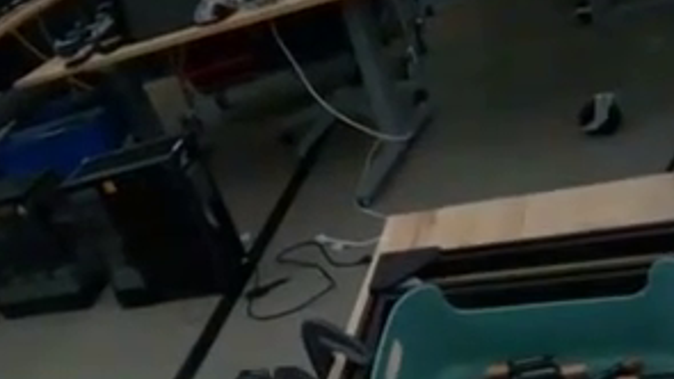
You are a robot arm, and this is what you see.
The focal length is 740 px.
Tell me how far into the scene pixel (542, 35) sits, measured from the camera. Round it. Don't use digits. Three hundred fifty-three centimetres
how far between pixel (55, 236) and pixel (382, 170)
Round it. Don't use digits. One hundred twenty-three centimetres
How far do you reckon pixel (53, 55) is from pixel (382, 131)? Round it. Don't use digits. One hundred fifty-six centimetres
Which object has the greater depth, pixel (53, 55) or pixel (55, 236)? Pixel (53, 55)
the depth at pixel (382, 131)? Round it. Don't use digits. Two hundred ninety-three centimetres
pixel (348, 60) or pixel (519, 218) nearer to camera Pixel (519, 218)
Estimate the camera's range to pixel (382, 170). Round it. Don't use digits. Two hundred seventy-nine centimetres
